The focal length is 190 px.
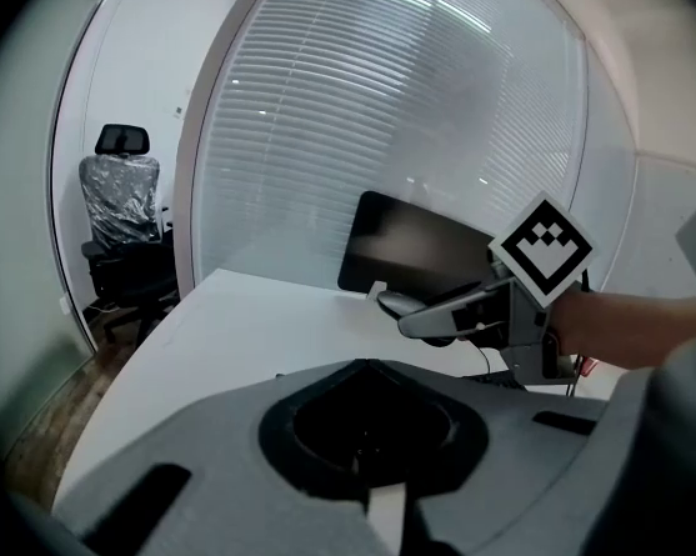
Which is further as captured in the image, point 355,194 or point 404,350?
point 355,194

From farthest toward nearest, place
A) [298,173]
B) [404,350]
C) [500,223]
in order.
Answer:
[500,223] → [298,173] → [404,350]

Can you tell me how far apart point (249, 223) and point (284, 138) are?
20.6cm

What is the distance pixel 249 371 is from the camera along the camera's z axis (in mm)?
228

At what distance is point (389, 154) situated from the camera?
373mm

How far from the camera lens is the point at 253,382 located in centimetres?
21.5

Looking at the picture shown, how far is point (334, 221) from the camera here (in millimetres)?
426

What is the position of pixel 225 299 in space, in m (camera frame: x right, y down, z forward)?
(-0.241, 0.043, 0.341)

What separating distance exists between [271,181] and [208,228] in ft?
0.65

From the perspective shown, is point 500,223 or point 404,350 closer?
point 404,350

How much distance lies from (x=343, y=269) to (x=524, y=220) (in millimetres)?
366

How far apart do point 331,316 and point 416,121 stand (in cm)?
48.4

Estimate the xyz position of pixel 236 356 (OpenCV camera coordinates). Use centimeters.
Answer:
(-15.9, 11.2, 24.1)

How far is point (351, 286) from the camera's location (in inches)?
18.14

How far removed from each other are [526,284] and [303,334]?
1.029ft

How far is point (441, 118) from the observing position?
1.103 feet

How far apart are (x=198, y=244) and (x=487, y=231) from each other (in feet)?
2.64

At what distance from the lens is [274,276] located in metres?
0.46

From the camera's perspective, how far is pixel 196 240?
15.93 inches

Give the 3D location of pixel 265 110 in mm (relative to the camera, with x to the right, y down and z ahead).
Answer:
(-187, -358, 310)

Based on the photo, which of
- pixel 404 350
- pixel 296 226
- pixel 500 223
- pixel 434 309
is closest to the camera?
pixel 434 309

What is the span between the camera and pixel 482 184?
0.41 meters
